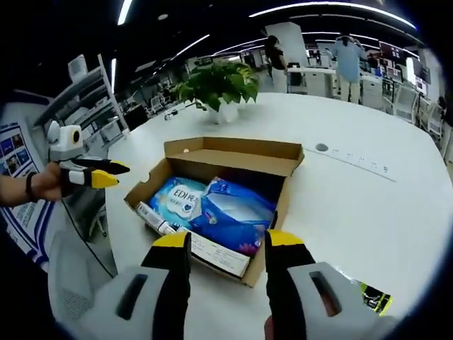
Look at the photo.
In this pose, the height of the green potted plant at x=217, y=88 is 25 cm.
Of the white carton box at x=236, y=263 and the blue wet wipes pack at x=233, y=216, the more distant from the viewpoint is the blue wet wipes pack.
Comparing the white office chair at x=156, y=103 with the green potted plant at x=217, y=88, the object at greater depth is the white office chair.
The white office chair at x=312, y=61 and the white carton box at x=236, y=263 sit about 566 cm from each other.
